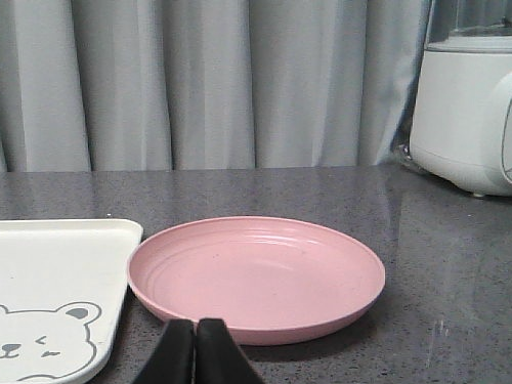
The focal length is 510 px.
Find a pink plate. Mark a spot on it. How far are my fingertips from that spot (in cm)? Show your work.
Where the fingertips would meet: pixel (196, 356), depth ≈ 12.0 cm
Pink plate: pixel (286, 281), depth ≈ 41.2 cm
Forward = object depth - fingertip depth = 41.2 - 12.0 = 29.2 cm
Right of the fingertips ≈ 7.3 cm
Down from the fingertips ≈ 1.1 cm
Distance = sqrt(forward^2 + right^2 + down^2) = sqrt(29.2^2 + 7.3^2 + 1.1^2) = 30.1 cm
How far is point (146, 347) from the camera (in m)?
0.34
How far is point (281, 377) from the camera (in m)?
0.31
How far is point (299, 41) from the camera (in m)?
0.73
